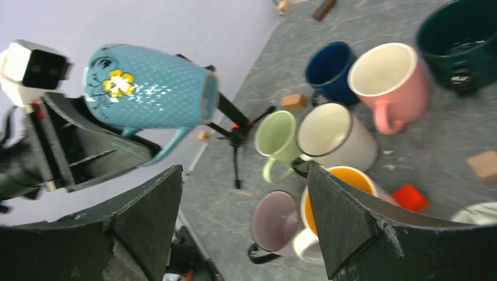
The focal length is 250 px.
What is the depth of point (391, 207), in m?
0.08
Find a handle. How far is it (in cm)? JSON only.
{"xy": [387, 130], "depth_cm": 31.6}
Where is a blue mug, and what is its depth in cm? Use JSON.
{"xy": [150, 91], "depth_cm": 21.4}
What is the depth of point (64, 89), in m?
0.61
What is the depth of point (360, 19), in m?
0.54
